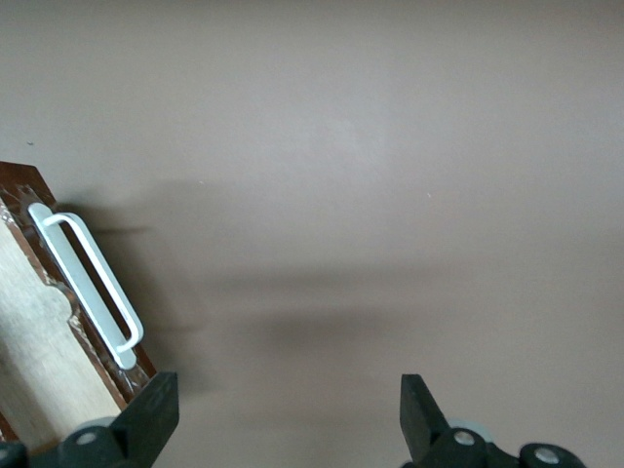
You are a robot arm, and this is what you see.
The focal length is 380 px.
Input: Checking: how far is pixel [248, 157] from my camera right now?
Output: 54 cm
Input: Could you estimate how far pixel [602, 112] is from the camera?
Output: 51 cm
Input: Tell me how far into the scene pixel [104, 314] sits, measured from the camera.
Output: 41 cm
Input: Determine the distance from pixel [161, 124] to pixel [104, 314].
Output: 28 cm
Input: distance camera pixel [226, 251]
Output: 56 cm
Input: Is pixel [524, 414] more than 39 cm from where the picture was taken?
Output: yes
